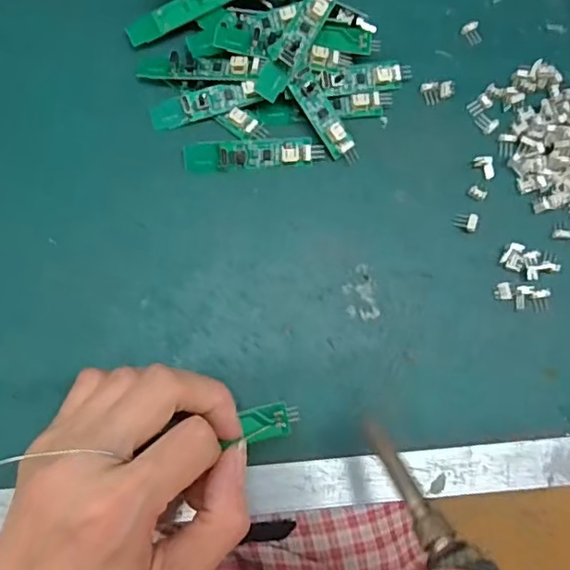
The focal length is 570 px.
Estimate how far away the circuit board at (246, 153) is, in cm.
28.3
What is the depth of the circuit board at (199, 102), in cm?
28.5
